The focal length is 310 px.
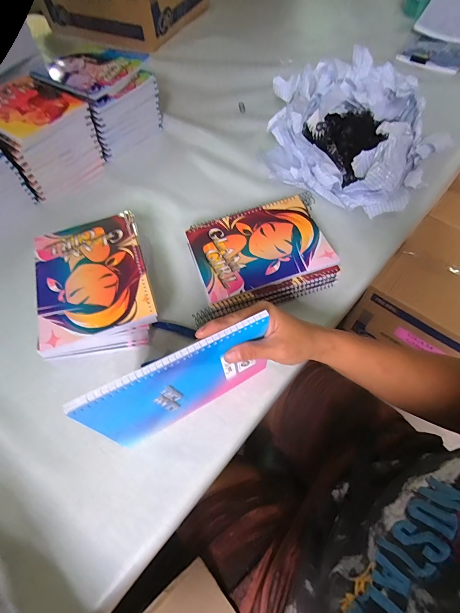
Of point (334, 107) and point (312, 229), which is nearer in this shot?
point (312, 229)

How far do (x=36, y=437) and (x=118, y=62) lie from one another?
0.71 m

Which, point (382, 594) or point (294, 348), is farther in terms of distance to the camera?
point (294, 348)

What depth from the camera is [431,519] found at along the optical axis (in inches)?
9.18

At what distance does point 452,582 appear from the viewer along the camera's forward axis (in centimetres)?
19.4

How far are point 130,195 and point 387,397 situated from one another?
57.3 centimetres

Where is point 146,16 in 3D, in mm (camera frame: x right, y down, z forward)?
(-227, -786, 839)

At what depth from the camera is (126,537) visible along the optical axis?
329mm

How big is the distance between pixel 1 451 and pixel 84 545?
0.521 feet

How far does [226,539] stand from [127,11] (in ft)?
4.05

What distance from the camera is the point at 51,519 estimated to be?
347mm

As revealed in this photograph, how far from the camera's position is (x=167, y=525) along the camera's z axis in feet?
1.10

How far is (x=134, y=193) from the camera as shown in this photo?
62.8cm

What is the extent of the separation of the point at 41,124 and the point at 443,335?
1015mm

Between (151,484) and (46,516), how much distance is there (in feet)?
0.40

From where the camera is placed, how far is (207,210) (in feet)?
1.93

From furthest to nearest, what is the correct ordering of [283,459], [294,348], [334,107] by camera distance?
[334,107], [283,459], [294,348]

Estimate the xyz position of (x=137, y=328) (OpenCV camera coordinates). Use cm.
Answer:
(-12.3, 2.8, 41.0)

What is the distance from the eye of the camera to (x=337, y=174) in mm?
524

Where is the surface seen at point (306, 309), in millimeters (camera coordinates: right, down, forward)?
(113, 5, 460)

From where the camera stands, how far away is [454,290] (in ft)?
2.74

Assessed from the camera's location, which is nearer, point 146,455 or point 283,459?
point 146,455

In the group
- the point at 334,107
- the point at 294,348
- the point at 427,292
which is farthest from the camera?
the point at 427,292
